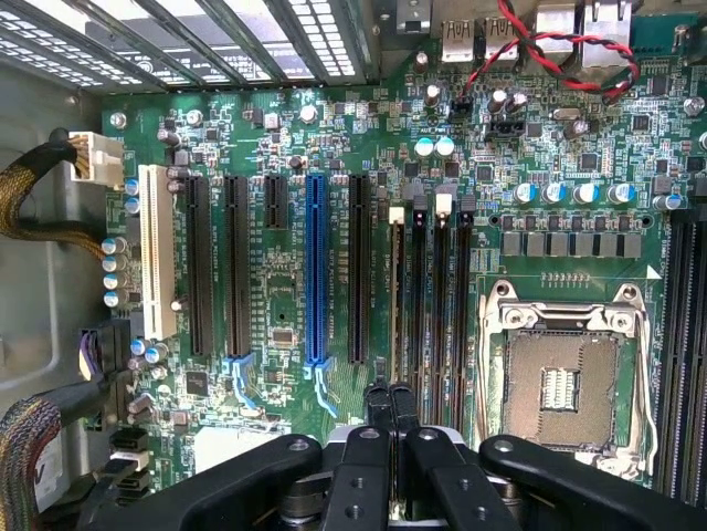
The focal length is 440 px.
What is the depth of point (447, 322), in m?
0.20
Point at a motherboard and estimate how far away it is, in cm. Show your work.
Location: (315, 243)
Edge pixels: (107, 255), (669, 250)
Apparent span = √((669 - 107)² + (255 - 250)²) = 562 px
Real span ≈ 26.7 cm
Distance from the camera = focal length × real span / apparent span = 440 × 26.7 / 562 = 20.9 cm
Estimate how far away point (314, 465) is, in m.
0.10
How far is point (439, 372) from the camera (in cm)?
20.7
